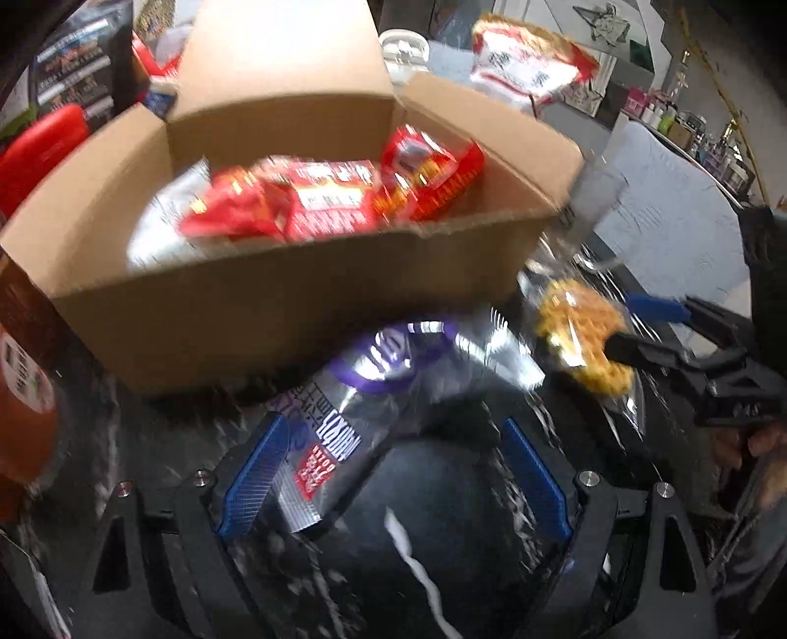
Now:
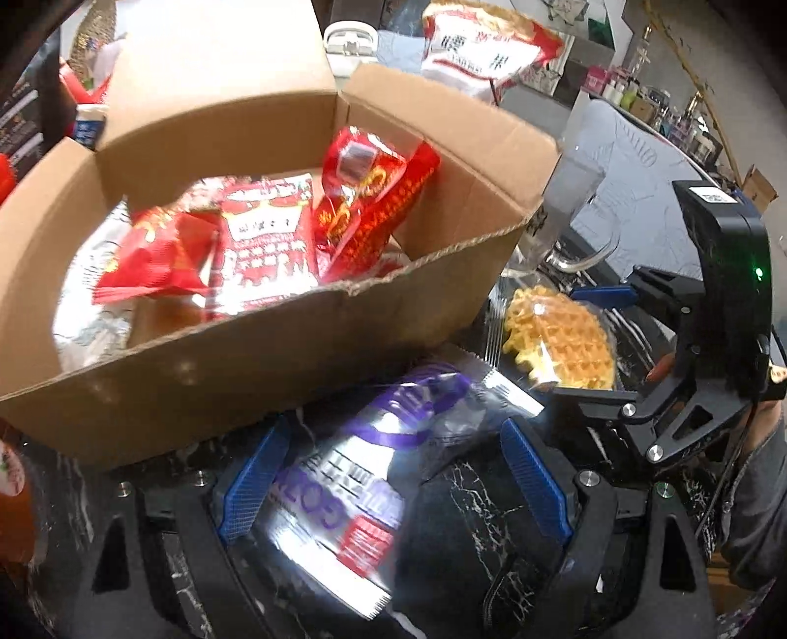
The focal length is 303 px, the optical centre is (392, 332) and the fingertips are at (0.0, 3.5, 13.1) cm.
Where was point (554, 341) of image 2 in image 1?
[583, 330]
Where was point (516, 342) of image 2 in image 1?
[550, 327]
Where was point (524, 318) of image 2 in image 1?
[558, 307]
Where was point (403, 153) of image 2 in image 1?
[454, 153]
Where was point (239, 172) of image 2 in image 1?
[303, 155]
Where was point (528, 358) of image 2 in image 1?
[560, 341]
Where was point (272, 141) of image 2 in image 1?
[332, 134]
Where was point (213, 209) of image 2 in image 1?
[282, 182]
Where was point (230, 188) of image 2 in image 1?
[298, 166]
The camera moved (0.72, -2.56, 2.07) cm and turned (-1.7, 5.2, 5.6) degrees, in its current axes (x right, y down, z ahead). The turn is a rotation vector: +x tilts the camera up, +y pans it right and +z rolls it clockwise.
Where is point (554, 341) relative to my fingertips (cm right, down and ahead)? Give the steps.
Match in image 1: (583, 330)
Lens distortion: too large to triangulate
Depth by eye: about 15.1 cm
Right of the camera: about 9.0 cm
Down from the camera: about 0.5 cm
Offset = (right, down, depth) - fingertips = (9.0, 0.5, 15.1) - (0.0, 3.5, 13.1) = (9.0, -3.0, 2.0) cm
Would the fingertips close on that exact spot? no
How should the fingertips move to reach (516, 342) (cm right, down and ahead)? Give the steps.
Match in image 1: (550, 327)
Lens distortion: too large to triangulate
Depth by eye: about 16.3 cm
Right of the camera: about 7.1 cm
Down from the camera: about 0.6 cm
Offset = (right, down, depth) - fingertips = (7.1, 0.6, 16.3) - (0.0, 3.5, 13.1) = (7.1, -2.9, 3.2) cm
Would the fingertips close on that exact spot? no
